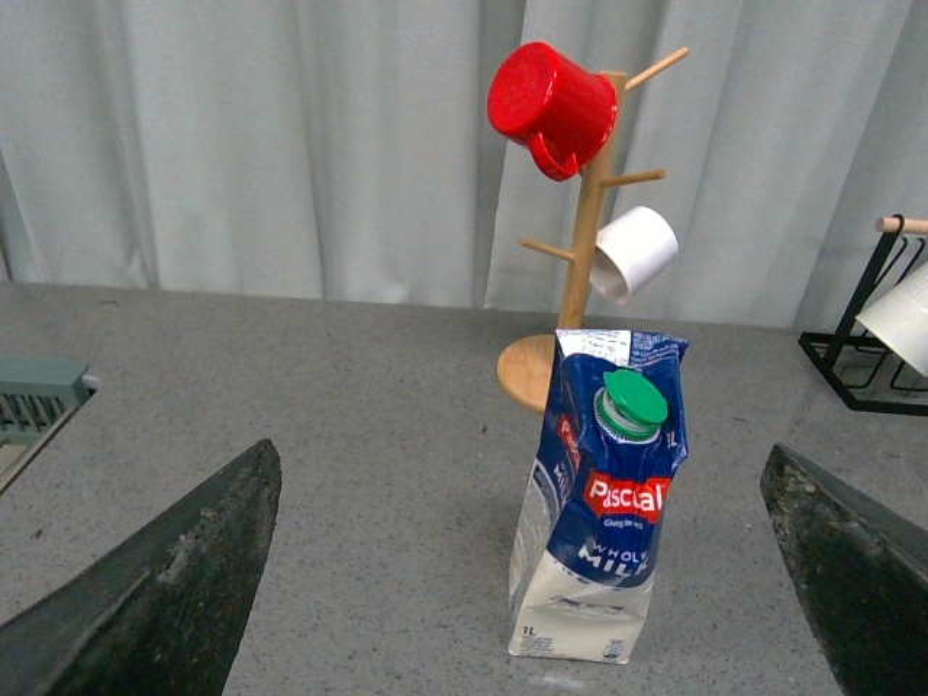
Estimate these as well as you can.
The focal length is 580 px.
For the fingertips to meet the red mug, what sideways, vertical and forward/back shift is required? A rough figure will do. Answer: right 5 cm, up 2 cm, forward 34 cm
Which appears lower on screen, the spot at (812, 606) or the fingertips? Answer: the spot at (812, 606)
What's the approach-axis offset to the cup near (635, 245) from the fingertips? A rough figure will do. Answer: around 41 cm
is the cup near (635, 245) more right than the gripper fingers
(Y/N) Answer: Y
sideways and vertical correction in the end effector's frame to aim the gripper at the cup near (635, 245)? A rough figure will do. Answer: right 14 cm, down 10 cm
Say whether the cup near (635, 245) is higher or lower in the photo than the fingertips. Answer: higher
